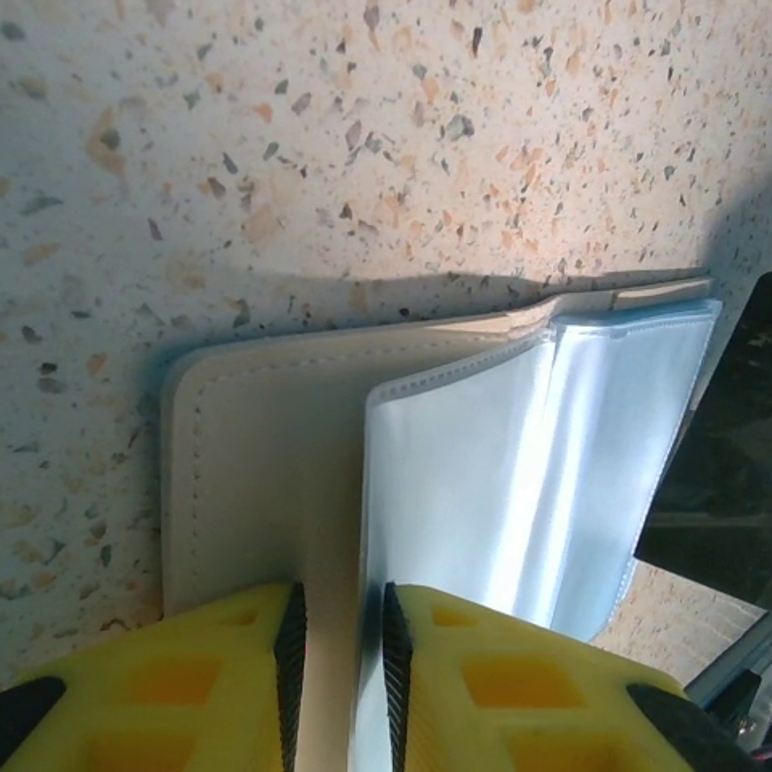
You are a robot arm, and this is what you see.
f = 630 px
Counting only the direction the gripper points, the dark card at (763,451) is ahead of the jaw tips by 70mm.
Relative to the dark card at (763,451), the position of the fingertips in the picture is lower.
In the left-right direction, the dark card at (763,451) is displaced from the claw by 108mm right.
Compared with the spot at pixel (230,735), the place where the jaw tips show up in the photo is higher.
